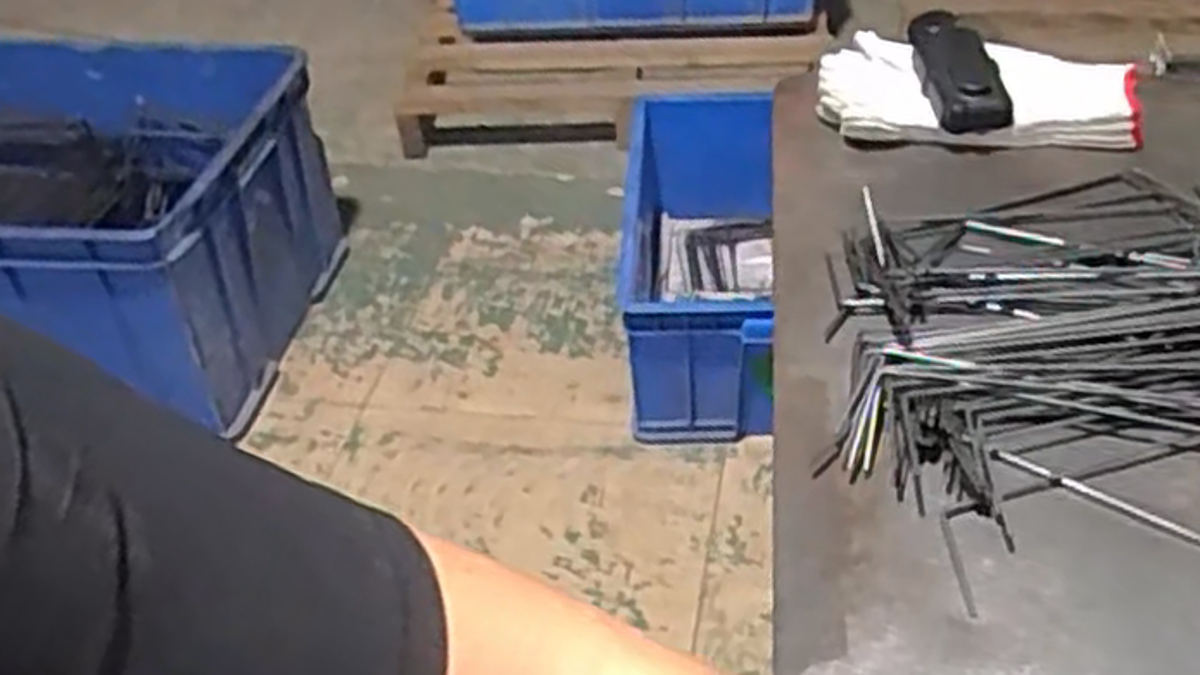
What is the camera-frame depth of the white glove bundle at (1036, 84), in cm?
82.9
